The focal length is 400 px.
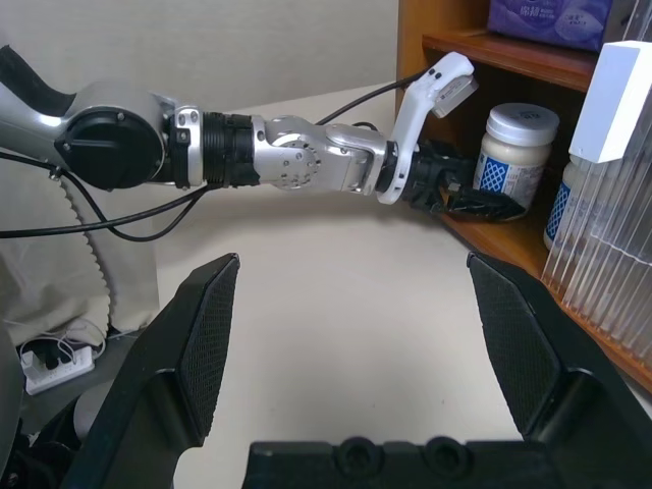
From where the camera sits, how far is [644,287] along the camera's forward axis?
0.736 feet

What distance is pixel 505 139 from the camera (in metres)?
0.30

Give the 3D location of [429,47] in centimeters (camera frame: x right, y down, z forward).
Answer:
(9.2, -16.5, 33.6)

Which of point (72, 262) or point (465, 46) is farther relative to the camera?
point (72, 262)

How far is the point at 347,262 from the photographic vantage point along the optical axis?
14.59 inches

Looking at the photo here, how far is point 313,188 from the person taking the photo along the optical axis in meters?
0.34

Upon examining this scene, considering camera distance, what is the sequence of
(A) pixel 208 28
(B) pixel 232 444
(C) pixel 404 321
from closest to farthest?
(B) pixel 232 444, (C) pixel 404 321, (A) pixel 208 28

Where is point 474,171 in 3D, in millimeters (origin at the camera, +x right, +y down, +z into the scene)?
(134, -62, 348)

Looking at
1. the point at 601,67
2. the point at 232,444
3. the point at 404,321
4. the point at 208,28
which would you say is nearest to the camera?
the point at 601,67

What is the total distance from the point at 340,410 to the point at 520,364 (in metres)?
0.20

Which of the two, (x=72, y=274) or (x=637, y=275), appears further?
(x=72, y=274)

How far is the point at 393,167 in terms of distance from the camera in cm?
32.9

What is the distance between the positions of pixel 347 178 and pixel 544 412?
278 mm

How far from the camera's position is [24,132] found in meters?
0.26

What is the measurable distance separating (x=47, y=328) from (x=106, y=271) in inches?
7.54

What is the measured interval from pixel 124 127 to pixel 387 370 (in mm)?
238

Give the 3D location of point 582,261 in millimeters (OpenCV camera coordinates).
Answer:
(167, 12, 252)

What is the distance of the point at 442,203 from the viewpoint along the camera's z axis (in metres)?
0.35

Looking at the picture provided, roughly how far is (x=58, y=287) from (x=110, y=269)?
124 millimetres

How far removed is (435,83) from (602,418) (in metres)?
0.29

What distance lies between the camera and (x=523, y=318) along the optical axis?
3.12 inches

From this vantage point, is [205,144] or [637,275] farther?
[205,144]

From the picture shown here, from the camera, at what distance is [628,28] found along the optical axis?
7.46 inches
